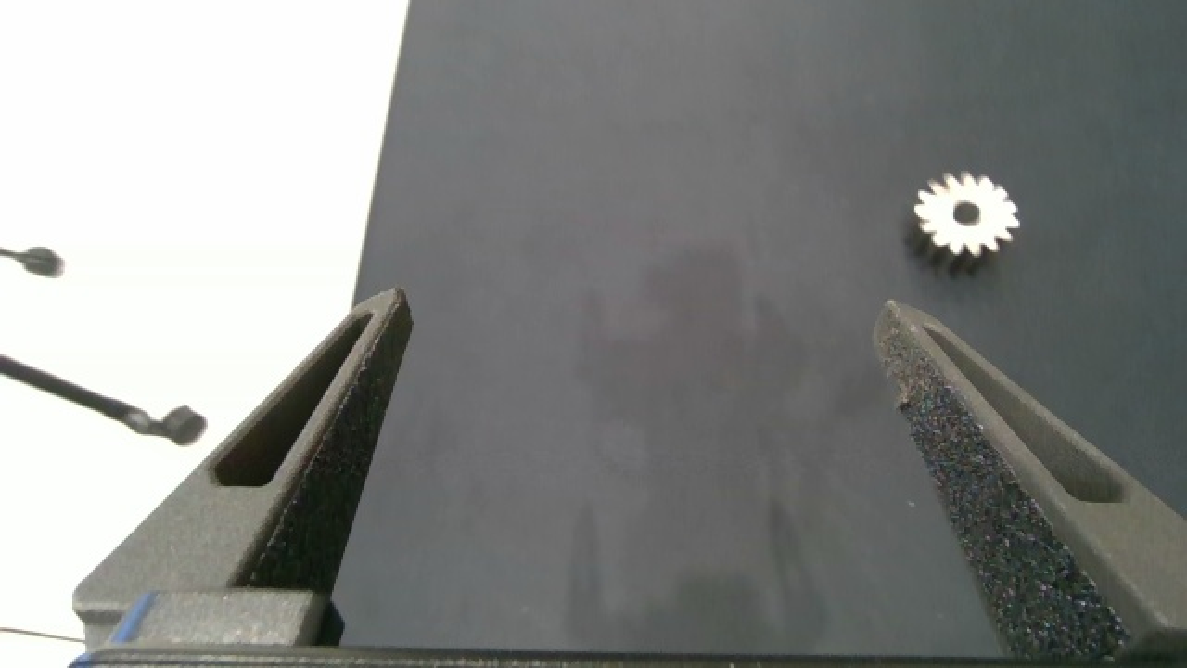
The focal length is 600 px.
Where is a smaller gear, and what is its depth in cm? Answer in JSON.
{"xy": [967, 212], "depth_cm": 33.9}
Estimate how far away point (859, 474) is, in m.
0.33
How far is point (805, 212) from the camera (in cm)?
38.2
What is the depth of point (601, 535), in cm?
34.2
